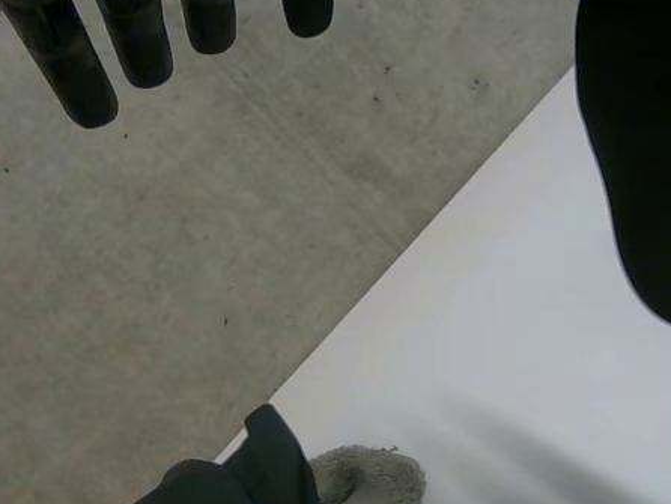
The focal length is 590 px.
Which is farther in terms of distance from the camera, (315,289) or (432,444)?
(315,289)

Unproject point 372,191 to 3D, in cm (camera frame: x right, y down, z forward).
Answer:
(4.3, -7.1, 70.6)

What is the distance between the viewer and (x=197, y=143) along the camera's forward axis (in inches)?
25.46

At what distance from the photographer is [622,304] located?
0.347m

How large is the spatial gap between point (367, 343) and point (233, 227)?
0.202m

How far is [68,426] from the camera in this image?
0.623m

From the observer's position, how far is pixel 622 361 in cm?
31.3

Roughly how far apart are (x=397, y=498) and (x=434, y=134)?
0.491 metres

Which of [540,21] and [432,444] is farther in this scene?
[540,21]

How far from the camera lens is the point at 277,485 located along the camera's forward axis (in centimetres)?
34.6

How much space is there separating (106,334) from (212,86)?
11.58 inches

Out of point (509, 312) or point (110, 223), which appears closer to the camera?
point (509, 312)

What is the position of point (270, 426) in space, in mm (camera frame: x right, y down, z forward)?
(-42, 113, 380)

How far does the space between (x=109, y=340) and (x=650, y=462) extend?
0.534 meters

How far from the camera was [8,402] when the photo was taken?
605 millimetres

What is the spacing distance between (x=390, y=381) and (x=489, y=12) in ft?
1.628

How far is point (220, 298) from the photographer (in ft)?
2.169

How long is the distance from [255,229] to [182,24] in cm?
23.4

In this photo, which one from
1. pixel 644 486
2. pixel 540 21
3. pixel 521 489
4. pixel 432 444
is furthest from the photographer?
pixel 540 21

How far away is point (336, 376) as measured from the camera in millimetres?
585

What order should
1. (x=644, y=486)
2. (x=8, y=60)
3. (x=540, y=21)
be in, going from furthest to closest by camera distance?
(x=540, y=21) > (x=8, y=60) > (x=644, y=486)

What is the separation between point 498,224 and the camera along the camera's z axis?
56.5 centimetres

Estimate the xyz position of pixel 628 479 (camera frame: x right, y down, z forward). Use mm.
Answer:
(128, 100, 258)
